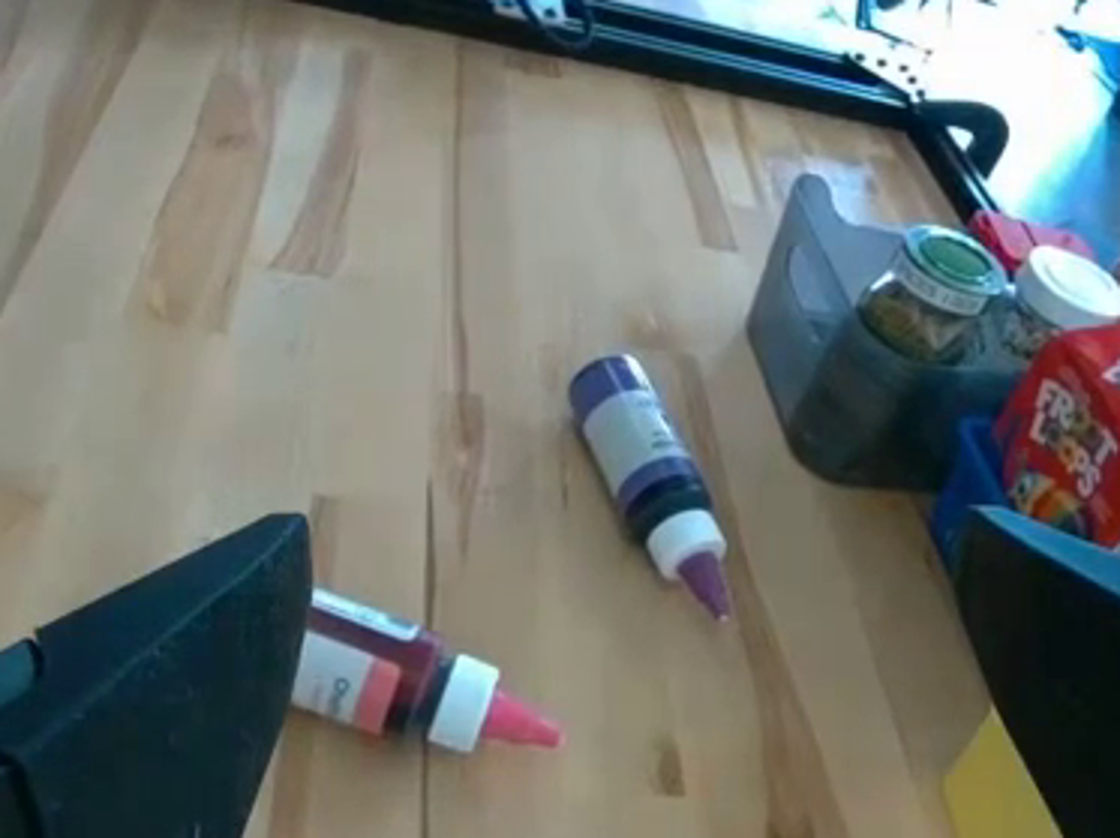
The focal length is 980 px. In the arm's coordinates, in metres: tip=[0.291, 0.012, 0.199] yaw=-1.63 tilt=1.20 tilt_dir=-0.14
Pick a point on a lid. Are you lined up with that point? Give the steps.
Lid: pixel (460, 716)
Spot straight below the gripper: below the picture
Gap right in the picture ≈ -0.003 m
Gap up in the picture ≈ 0.085 m
Picture right, in the arm's axes = (cos(yaw), sin(yaw)) = (cos(-1.63), sin(-1.63)) = (-0.059, -0.998)
Picture up, in the arm's axes = (-sin(yaw), cos(yaw)) = (0.998, -0.059)
Move = gap right · picture right + gap up · picture up = -0.003 · (-0.059, -0.998) + 0.085 · (0.998, -0.059) = (0.085, -0.002) m
Goal = tip + move = (0.291, 0.012) + (0.085, -0.002) = (0.376, 0.010) m
Length of the move = √(0.085² + (-0.002)²) = 0.085 m
Lined up (within 0.02 m)? 0.085 ≥ 0.02, so no
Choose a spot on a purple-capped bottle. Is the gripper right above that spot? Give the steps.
Purple-capped bottle: pixel (647, 467)
Spot straight below the gripper: below the picture
Gap right in the picture ≈ 0.061 m
Gap up in the picture ≈ 0.196 m
Picture right, in the arm's axes = (cos(yaw), sin(yaw)) = (cos(-1.63), sin(-1.63)) = (-0.059, -0.998)
Picture up, in the arm's axes = (-sin(yaw), cos(yaw)) = (0.998, -0.059)
Move = gap right · picture right + gap up · picture up = 0.061 · (-0.059, -0.998) + 0.196 · (0.998, -0.059) = (0.192, -0.072) m
Goal = tip + move = (0.291, 0.012) + (0.192, -0.072) = (0.483, -0.060) m
Length of the move = √(0.192² + (-0.072)²) = 0.205 m
Lined up (within 0.02 m)? 0.205 ≥ 0.02, so no
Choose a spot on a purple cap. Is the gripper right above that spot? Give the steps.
Purple cap: pixel (701, 572)
Spot straight below the gripper: below the picture
Gap right in the picture ≈ 0.082 m
Gap up in the picture ≈ 0.158 m
Picture right, in the arm's axes = (cos(yaw), sin(yaw)) = (cos(-1.63), sin(-1.63)) = (-0.059, -0.998)
Picture up, in the arm's axes = (-sin(yaw), cos(yaw)) = (0.998, -0.059)
Move = gap right · picture right + gap up · picture up = 0.082 · (-0.059, -0.998) + 0.158 · (0.998, -0.059) = (0.153, -0.091) m
Goal = tip + move = (0.291, 0.012) + (0.153, -0.091) = (0.444, -0.079) m
Length of the move = √(0.153² + (-0.091)²) = 0.178 m
Lined up (within 0.02 m)? 0.178 ≥ 0.02, so no
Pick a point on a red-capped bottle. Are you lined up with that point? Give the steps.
Red-capped bottle: pixel (385, 683)
Spot straight below the gripper: below the picture
Gap right in the picture ≈ -0.026 m
Gap up in the picture ≈ 0.089 m
Picture right, in the arm's axes = (cos(yaw), sin(yaw)) = (cos(-1.63), sin(-1.63)) = (-0.059, -0.998)
Picture up, in the arm's axes = (-sin(yaw), cos(yaw)) = (0.998, -0.059)
Move = gap right · picture right + gap up · picture up = -0.026 · (-0.059, -0.998) + 0.089 · (0.998, -0.059) = (0.090, 0.021) m
Goal = tip + move = (0.291, 0.012) + (0.090, 0.021) = (0.381, 0.033) m
Length of the move = √(0.090² + 0.021²) = 0.092 m
Lined up (within 0.02 m)? 0.092 ≥ 0.02, so no
